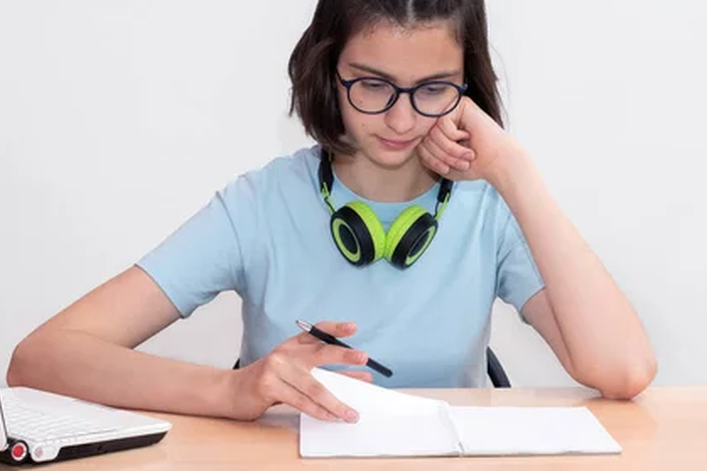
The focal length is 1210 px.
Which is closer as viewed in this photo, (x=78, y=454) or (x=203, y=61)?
(x=78, y=454)

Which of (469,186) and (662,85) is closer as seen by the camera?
(469,186)

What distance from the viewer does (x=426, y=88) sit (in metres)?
1.85

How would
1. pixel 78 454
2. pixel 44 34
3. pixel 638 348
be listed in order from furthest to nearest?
pixel 44 34
pixel 638 348
pixel 78 454

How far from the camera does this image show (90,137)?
9.95 ft

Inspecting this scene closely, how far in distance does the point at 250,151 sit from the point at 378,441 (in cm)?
165

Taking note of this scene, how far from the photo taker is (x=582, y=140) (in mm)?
3084

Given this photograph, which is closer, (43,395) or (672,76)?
(43,395)

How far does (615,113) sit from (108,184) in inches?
51.3

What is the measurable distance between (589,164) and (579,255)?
1288 mm

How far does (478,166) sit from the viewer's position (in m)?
1.95

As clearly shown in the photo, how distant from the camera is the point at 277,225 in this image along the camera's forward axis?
2060mm

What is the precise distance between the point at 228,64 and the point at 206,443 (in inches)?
65.6

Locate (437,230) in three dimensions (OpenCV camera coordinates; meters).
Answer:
(0.14, -0.01, 2.07)

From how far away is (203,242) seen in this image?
6.55 ft

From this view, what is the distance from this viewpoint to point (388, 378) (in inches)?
78.5

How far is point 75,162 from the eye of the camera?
3.04m

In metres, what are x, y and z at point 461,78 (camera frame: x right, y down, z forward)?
(0.18, -0.25, 1.95)

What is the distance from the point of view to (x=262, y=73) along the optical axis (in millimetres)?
3041

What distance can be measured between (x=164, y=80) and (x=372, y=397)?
5.15 feet

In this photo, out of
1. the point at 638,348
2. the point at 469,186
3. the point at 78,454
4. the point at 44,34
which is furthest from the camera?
the point at 44,34

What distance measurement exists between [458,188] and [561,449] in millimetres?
736

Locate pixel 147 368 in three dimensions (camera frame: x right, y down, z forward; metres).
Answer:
(-0.29, 0.19, 1.70)
